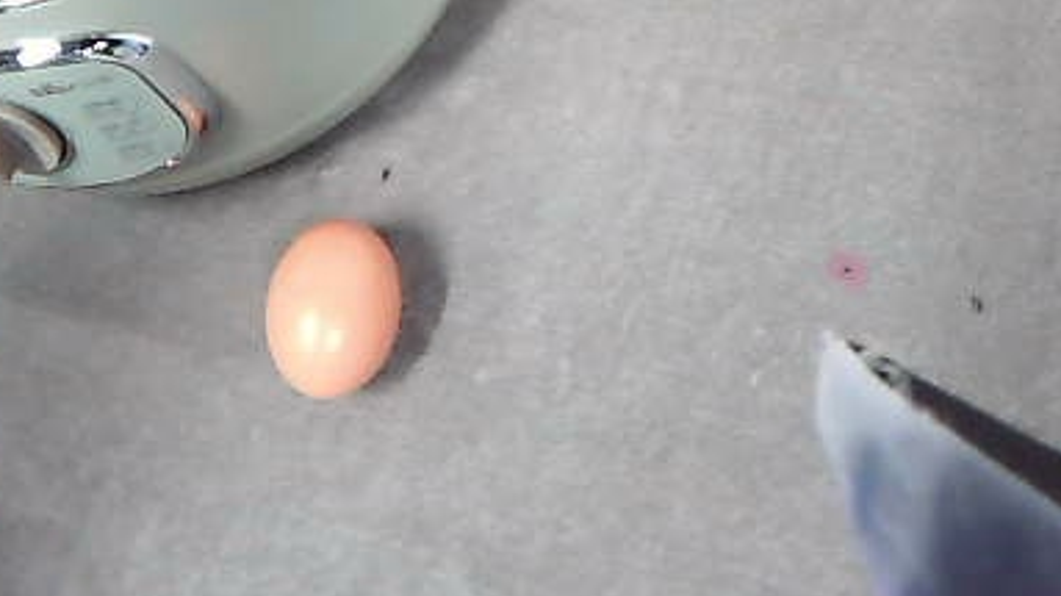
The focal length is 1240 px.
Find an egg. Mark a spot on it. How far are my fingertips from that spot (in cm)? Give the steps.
Where the fingertips would meet: at (422, 367), depth ≈ 13.4 cm
Egg: at (336, 281), depth ≈ 38.9 cm
Ahead = object depth − fingertip depth = 38.9 − 13.4 = 25.5 cm
Right of the fingertips ≈ -2.7 cm
Down from the fingertips ≈ 2.3 cm
Distance = √(ahead² + right² + down²) = √(25.5² + (-2.7)² + 2.3²) = 25.7 cm
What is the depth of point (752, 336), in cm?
38.1
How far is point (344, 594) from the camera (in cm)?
37.8
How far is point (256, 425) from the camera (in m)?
0.412
